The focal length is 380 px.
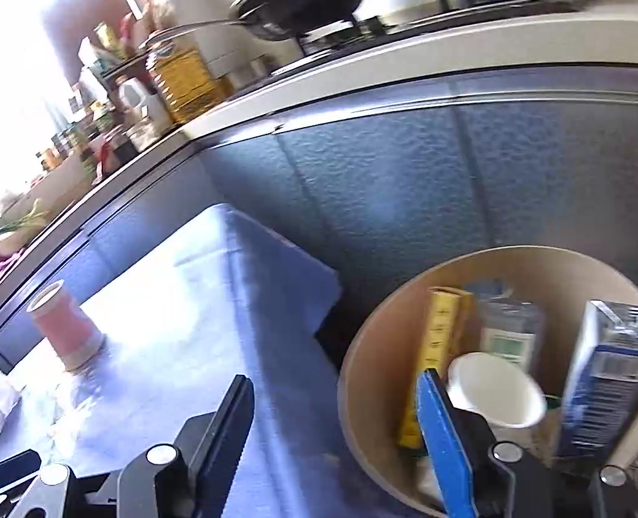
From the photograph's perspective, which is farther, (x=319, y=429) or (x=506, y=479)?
(x=319, y=429)

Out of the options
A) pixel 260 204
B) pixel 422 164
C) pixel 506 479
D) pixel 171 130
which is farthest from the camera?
pixel 171 130

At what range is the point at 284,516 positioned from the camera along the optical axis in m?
0.145

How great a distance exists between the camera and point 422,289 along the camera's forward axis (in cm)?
29.5

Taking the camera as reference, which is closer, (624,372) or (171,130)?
(624,372)

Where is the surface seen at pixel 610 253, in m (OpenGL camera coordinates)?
(0.343, 0.014, -0.349)

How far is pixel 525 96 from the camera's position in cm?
32.4

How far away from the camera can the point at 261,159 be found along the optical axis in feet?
2.564

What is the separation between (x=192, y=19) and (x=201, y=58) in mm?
202

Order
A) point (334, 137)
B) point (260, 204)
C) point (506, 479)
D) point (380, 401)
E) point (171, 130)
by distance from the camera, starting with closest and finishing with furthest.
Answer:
point (506, 479), point (380, 401), point (334, 137), point (260, 204), point (171, 130)

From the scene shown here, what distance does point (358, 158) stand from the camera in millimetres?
575

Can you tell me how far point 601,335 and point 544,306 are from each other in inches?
3.72

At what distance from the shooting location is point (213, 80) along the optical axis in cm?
112.7

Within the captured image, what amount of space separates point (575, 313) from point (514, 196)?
22.6cm

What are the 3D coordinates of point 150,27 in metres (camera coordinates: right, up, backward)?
(-0.631, 0.868, -1.107)

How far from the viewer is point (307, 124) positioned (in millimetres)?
606

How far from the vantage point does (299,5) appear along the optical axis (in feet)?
2.083

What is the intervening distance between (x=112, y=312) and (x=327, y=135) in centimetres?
41.4

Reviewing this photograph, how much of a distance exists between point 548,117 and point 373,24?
1.114 ft

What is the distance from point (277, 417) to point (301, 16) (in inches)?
29.86

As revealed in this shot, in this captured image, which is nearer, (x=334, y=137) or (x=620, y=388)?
(x=620, y=388)

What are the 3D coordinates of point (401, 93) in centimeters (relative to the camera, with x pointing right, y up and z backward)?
(10.3, 21.2, -43.8)

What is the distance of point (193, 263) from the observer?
393 mm
